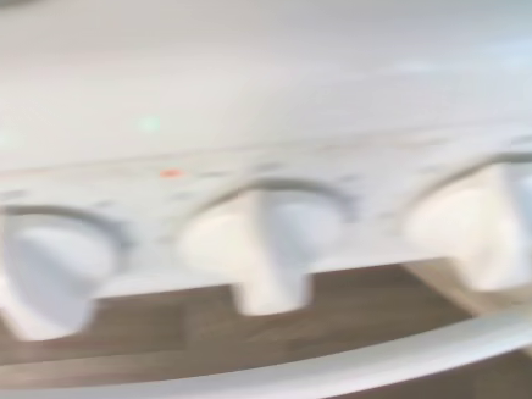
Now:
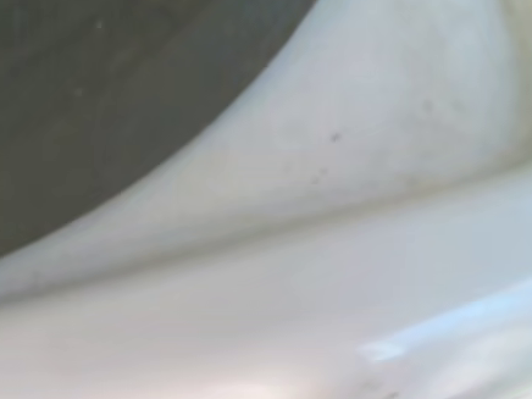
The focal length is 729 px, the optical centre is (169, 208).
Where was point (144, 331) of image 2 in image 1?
out of view
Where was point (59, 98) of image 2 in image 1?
out of view
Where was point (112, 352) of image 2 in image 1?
out of view
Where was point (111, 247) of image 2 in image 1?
out of view
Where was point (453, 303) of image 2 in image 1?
out of view
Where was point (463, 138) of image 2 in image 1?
out of view
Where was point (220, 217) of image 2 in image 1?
out of view
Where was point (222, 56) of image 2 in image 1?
out of view
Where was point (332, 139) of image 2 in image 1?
out of view
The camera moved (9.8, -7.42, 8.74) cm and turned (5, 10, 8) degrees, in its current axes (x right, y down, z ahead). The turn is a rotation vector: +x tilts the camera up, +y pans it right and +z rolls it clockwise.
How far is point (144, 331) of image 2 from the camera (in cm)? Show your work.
Match in image 1: out of view, so can't triangulate
Estimated depth ≈ 10.6 cm
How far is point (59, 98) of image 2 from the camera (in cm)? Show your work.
Match in image 1: out of view, so can't triangulate
Estimated depth ≈ 11.0 cm
